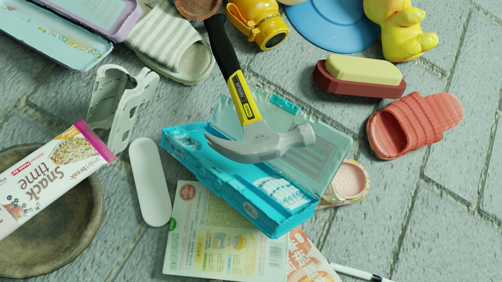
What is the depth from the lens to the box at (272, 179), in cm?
49.9
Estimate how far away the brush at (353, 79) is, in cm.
65.8
